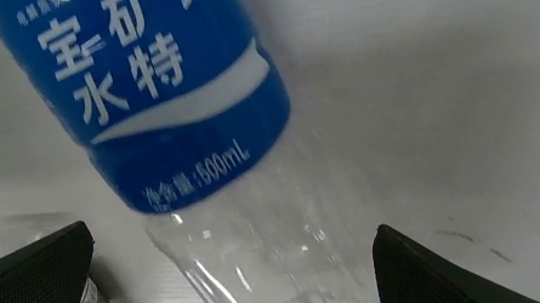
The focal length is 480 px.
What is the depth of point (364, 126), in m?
0.17
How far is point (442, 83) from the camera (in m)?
0.16
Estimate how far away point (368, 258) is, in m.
0.22
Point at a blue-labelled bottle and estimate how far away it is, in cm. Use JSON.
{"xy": [114, 7], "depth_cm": 10.7}
